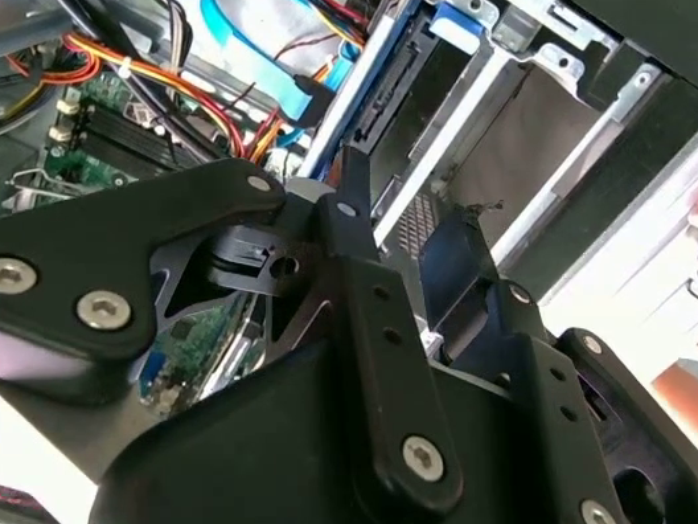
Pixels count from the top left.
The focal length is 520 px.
Input: Along the viewing direction, how far away is pixel x=616, y=4? (in centimetres) Leave out the unit.
Output: 14.4
Input: Determine whether pixel x=229, y=334 is positioned farther from the camera than pixel x=526, y=359. Write 1 for yes and 0 for no.
Output: 1
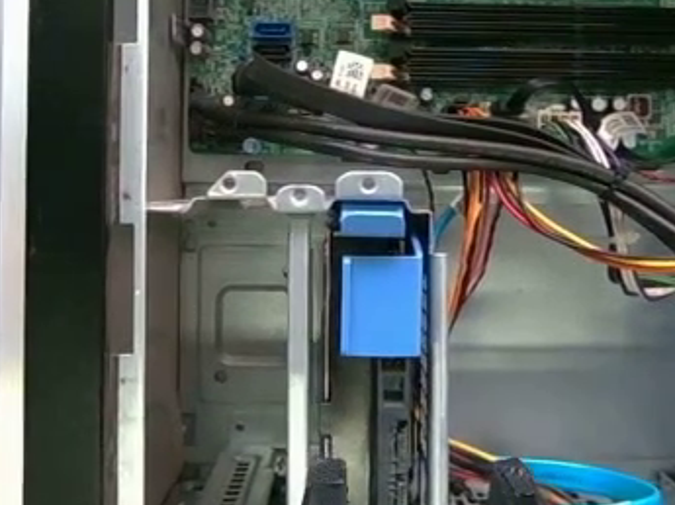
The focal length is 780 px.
Input: Along the viewing direction, how far away is pixel x=143, y=502? (in centimetres) Leave out the unit.
Output: 20.0
Input: Determine whether pixel x=544, y=226 is positioned farther from the camera than pixel x=615, y=382. Write 1 for yes and 0 for no.
Output: 0
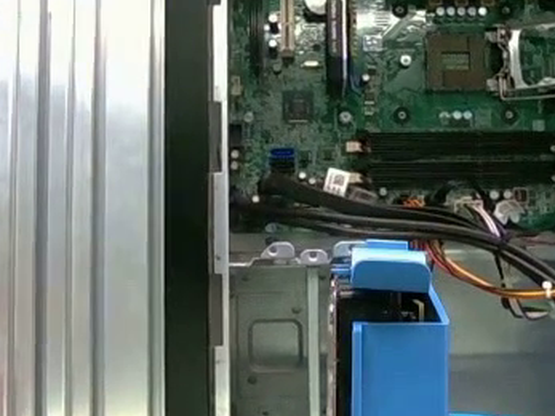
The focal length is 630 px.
Input: Along the viewing direction, how far away is pixel x=367, y=220? (in centimetres) Leave out the unit.
Output: 35.6
Input: Determine whether pixel x=85, y=389 is positioned farther from the camera than pixel x=165, y=285. Write 1 for yes and 0 for no.
Output: 1
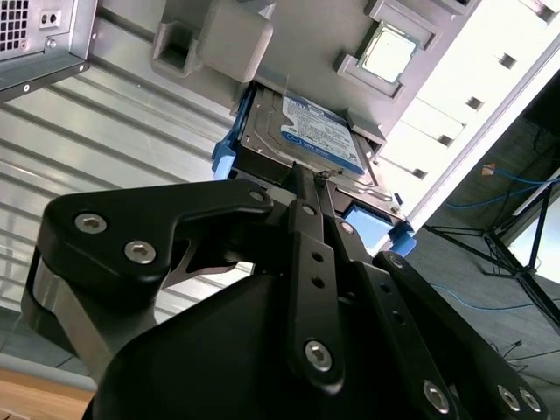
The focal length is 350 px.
Input: Along the viewing direction, how far away is pixel x=170, y=31? (in centimetres) Leave out the unit.
Output: 25.4
Input: Determine whether pixel x=538, y=319 is positioned farther from the camera than pixel x=261, y=276. Write 1 for yes and 0 for no.
Output: 1
